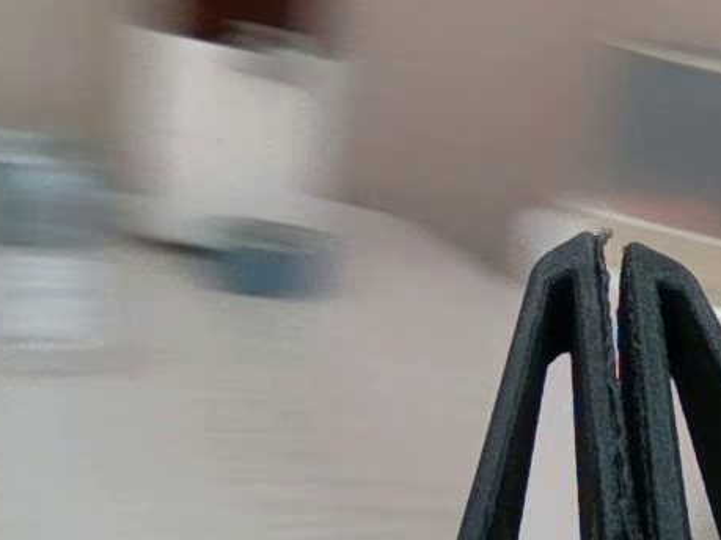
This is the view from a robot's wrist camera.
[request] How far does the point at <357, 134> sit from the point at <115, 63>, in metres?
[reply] 0.37
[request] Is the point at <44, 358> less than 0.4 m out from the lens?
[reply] no
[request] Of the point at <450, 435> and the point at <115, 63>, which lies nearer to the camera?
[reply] point at <450, 435>
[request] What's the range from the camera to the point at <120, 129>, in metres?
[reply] 1.46
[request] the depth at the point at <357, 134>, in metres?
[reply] 1.60
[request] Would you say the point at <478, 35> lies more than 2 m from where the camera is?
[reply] no
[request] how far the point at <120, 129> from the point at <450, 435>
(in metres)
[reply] 0.79
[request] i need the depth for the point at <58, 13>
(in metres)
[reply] 1.38
